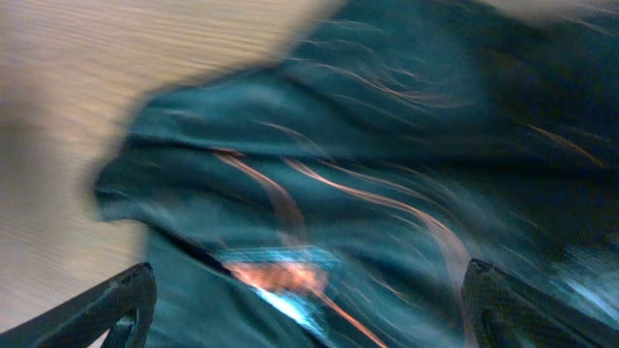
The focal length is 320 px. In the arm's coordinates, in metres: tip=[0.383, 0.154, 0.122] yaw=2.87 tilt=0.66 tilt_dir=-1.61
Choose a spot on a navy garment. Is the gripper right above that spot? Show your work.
Navy garment: pixel (407, 151)
Spot straight below the gripper: (339, 261)
Offset right in the picture: about 0.050 m
Offset up in the picture: about 0.078 m
Picture right, in the arm's axes = (cos(yaw), sin(yaw)) = (cos(2.87), sin(2.87)) = (-0.963, 0.268)
Picture up, in the arm's axes = (-sin(yaw), cos(yaw)) = (-0.268, -0.963)
Move = offset right * picture right + offset up * picture up = 0.050 * (-0.963, 0.268) + 0.078 * (-0.268, -0.963) = (-0.069, -0.062) m
New position = tip + move = (0.383, 0.154) + (-0.069, -0.062) = (0.314, 0.092) m
Distance to move = sqrt((-0.069)^2 + (-0.062)^2) = 0.093 m
Lined up (within 0.02 m)? 0.093 >= 0.02, so no
